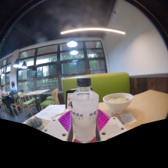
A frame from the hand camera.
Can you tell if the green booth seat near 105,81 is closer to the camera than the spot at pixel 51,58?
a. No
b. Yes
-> b.
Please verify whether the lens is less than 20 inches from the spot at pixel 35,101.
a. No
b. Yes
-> a.
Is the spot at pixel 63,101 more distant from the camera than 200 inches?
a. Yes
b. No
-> b.
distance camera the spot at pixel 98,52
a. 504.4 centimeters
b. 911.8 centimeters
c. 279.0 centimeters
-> c.
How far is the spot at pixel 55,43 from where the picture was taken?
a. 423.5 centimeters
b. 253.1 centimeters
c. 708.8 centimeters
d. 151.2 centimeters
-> b.
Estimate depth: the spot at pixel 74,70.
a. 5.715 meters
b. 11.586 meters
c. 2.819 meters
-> c.
